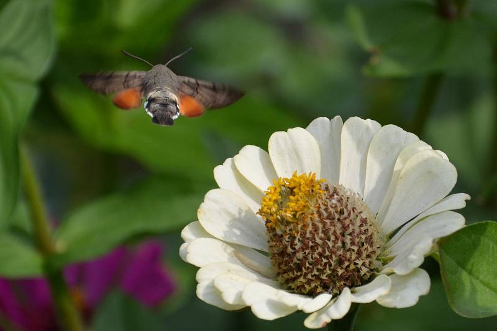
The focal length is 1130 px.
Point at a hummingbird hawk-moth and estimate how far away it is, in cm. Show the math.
Location: (161, 91)
Opposite edges: (82, 80), (240, 97)
Apparent size = sqrt((240 - 82)^2 + (97 - 80)^2) = 159 px
Physical size: about 4.0 cm
Distance from the camera = focal length * physical size / apparent size = 1130 * 4.0 / 159 = 28.4 cm
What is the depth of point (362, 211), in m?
0.275
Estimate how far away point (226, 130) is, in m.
0.409
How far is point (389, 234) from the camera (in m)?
0.271
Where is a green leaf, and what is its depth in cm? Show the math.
Location: (125, 219)
Opposite edges: (56, 244), (199, 195)
Apparent size = sqrt((199 - 56)^2 + (244 - 195)^2) = 151 px
Physical size: about 4.8 cm
Distance from the camera = focal length * physical size / apparent size = 1130 * 4.8 / 151 = 35.9 cm
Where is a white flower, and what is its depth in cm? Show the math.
Location: (351, 195)
Opposite edges: (184, 260), (455, 181)
Apparent size = sqrt((455 - 184)^2 + (260 - 181)^2) = 282 px
Physical size: about 6.7 cm
Distance from the camera = focal length * physical size / apparent size = 1130 * 6.7 / 282 = 26.8 cm
